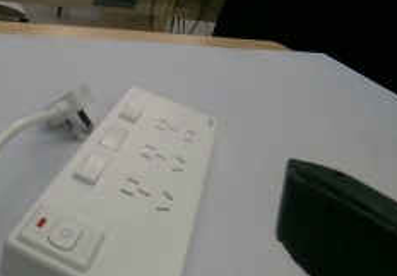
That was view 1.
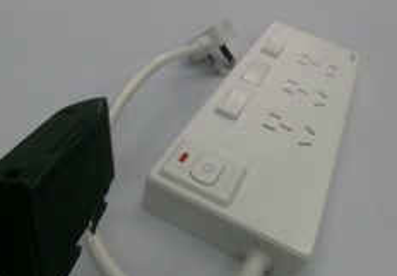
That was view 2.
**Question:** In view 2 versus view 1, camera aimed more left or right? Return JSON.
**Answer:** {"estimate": "left"}

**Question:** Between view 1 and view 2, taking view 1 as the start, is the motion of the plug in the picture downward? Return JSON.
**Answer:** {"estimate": "no"}

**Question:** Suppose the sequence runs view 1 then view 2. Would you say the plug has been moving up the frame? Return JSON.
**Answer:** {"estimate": "yes"}

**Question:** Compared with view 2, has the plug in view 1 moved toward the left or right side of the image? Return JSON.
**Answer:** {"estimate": "left"}

